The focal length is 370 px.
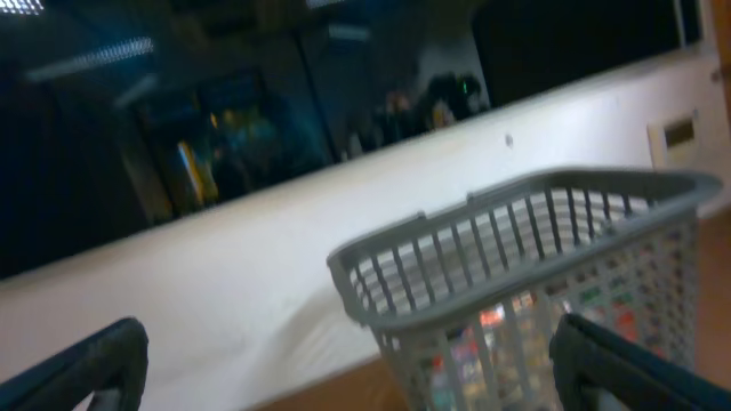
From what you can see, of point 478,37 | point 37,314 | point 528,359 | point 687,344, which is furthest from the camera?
point 478,37

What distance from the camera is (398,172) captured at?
73.0cm

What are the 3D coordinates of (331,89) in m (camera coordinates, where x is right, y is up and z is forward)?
(-0.068, 0.231, 0.734)

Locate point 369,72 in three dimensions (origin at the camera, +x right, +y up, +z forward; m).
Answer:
(0.006, 0.269, 0.746)

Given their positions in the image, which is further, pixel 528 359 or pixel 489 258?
pixel 489 258

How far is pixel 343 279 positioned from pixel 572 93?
666 mm

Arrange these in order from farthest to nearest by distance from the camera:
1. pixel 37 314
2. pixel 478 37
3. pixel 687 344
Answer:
1. pixel 478 37
2. pixel 37 314
3. pixel 687 344

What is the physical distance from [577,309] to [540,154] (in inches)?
19.05

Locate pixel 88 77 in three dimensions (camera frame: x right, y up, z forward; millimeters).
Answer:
(-492, 229, 650)

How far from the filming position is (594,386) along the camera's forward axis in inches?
3.24

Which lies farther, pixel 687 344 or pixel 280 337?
pixel 280 337

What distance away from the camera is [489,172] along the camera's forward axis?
76.6 centimetres

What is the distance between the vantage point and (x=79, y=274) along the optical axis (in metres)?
0.644

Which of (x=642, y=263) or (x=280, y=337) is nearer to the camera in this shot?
(x=642, y=263)

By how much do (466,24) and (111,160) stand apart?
745 millimetres

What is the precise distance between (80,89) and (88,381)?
2.531 feet

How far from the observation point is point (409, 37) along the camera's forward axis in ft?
2.472

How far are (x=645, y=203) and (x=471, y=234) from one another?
248 millimetres

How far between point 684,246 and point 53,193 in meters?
0.941

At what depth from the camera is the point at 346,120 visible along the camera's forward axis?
747 millimetres

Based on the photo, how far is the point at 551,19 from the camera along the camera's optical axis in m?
0.808

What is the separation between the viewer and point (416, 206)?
0.744m

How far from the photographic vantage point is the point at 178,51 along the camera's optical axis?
0.675 metres
